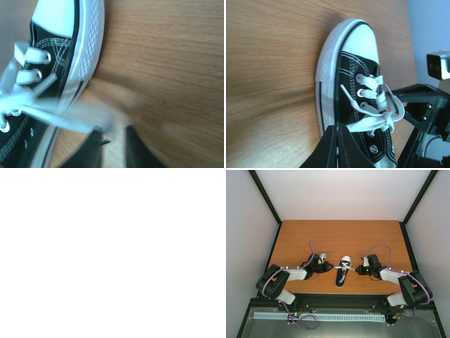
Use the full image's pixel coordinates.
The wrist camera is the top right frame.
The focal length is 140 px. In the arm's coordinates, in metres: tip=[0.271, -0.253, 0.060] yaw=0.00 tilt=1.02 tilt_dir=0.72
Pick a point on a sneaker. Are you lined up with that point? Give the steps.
Sneaker: at (352, 87)
Where the gripper would land if lowered vertically: (295, 127)
Offset right in the image ≈ 0.045 m
Offset up in the image ≈ 0.039 m
Image right, in the arm's axes = (cos(yaw), sin(yaw)) = (cos(0.00), sin(0.00)) = (1.000, 0.000)
Image up, in the arm's axes = (-sin(yaw), cos(yaw)) = (0.000, 1.000)
Move = offset right × image right + offset up × image up = 0.045 × (1.000, 0.000) + 0.039 × (0.000, 1.000) = (0.045, 0.039) m
New position = tip + move = (0.271, -0.253) + (0.045, 0.039) = (0.316, -0.214) m
Length of the move = √(0.045² + 0.039²) = 0.060 m
Lined up (within 0.02 m)? 0.060 ≥ 0.02, so no
